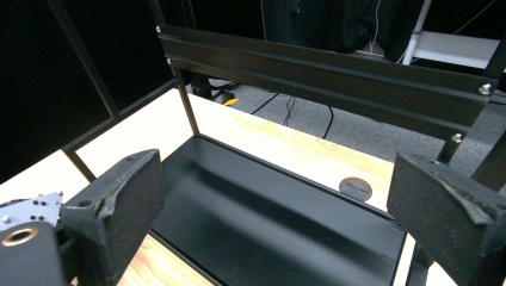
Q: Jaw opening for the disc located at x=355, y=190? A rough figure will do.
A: 4cm.
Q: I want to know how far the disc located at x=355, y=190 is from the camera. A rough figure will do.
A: 37cm.
